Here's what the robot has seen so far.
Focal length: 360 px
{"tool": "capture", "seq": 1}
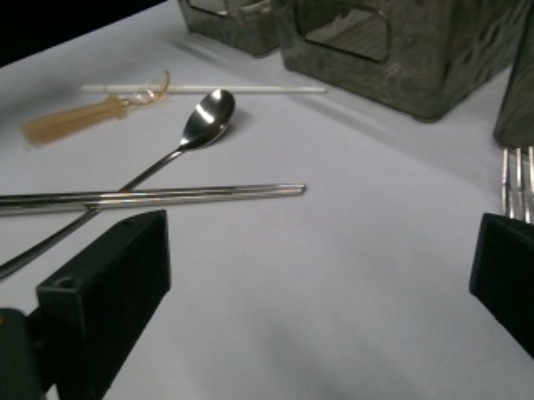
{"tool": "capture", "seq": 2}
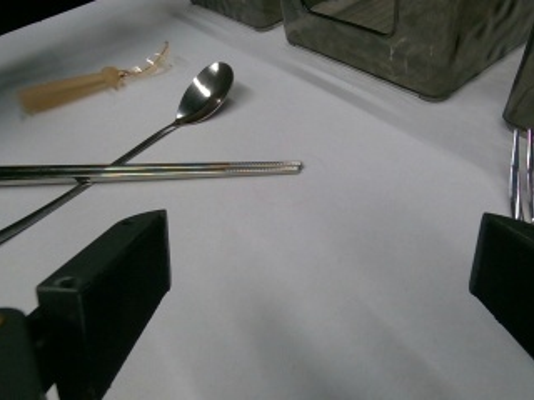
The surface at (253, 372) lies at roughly 131 mm from the camera.
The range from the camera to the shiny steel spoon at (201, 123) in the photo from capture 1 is 255 mm.
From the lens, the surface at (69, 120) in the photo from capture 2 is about 284 mm away.
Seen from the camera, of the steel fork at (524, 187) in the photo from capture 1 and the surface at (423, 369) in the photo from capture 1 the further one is the steel fork at (524, 187) in the photo from capture 1.
